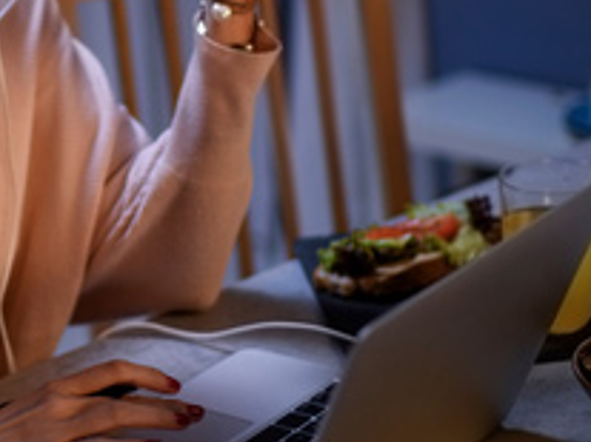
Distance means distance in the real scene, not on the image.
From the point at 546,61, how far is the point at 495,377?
2.11 m

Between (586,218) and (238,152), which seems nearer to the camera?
(586,218)

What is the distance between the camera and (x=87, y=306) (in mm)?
1559

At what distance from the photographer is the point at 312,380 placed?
1.28 meters

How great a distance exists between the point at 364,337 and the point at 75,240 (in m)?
0.71

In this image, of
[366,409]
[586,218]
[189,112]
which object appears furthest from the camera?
[189,112]

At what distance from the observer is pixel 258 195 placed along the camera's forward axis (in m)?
3.42

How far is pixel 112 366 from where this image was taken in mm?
1208

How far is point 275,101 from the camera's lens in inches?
72.3

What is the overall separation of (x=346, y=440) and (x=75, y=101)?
679mm

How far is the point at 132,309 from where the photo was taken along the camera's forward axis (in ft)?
4.97

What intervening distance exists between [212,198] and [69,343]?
62.4 inches

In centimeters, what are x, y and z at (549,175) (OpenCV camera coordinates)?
(21, -4, 145)

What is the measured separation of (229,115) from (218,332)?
19 centimetres

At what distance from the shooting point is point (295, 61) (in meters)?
3.43

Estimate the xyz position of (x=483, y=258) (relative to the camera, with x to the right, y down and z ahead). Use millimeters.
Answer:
(101, 20, 958)

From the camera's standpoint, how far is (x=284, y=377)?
1.29m

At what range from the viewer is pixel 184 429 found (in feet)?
3.91

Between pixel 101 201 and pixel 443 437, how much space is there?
53 cm

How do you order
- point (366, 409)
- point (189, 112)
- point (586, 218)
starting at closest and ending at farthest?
point (366, 409) → point (586, 218) → point (189, 112)

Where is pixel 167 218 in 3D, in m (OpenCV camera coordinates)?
(-0.11, 0.00, 1.48)

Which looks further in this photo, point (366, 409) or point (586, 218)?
point (586, 218)
